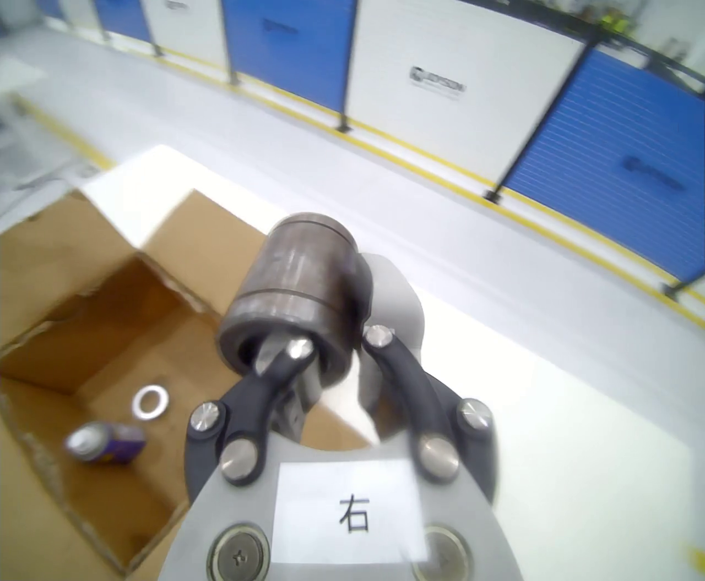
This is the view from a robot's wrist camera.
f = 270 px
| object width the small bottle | 50 mm |
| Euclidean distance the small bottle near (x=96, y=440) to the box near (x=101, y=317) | 176 mm |
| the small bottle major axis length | 104 mm |
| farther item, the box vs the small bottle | the box |
